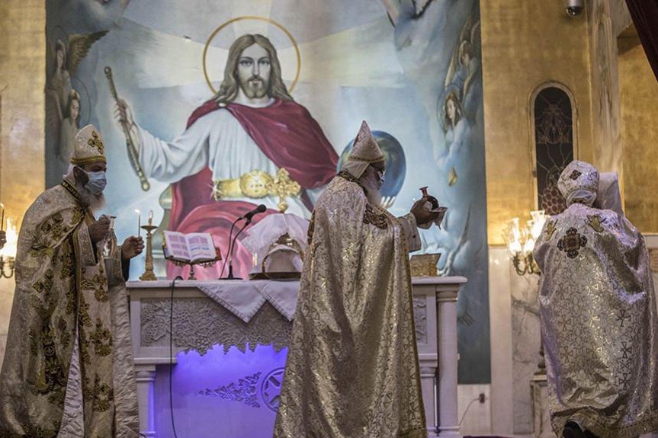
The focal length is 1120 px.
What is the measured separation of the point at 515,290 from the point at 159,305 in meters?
4.40

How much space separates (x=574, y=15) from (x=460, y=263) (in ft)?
9.65

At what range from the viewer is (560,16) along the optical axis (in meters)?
11.9

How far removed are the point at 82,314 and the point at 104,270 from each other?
0.31 m

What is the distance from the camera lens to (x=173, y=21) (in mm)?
11611

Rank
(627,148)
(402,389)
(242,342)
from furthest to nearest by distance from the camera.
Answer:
(627,148)
(242,342)
(402,389)

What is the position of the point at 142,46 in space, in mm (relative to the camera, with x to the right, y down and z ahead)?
(-1917, -1784, 11525)

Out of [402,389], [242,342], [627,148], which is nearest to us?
[402,389]

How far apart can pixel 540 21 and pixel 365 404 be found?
6809 millimetres

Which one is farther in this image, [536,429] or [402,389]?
[536,429]

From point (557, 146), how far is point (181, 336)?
5.21 m

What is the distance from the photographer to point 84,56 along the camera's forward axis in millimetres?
11435

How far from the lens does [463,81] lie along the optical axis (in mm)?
11674

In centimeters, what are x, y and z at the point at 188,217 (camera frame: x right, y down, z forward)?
(-142, -2, 1130)

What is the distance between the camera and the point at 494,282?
11.3 metres

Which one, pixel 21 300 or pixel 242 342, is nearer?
pixel 21 300

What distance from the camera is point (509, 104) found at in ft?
38.2

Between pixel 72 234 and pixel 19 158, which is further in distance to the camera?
pixel 19 158

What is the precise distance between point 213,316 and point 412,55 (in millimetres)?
4647

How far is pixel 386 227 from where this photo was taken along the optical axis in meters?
6.49

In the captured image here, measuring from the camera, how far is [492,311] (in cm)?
1126

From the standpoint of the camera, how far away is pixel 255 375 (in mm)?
8488

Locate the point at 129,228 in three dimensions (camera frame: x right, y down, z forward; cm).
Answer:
(-202, 10, 1127)
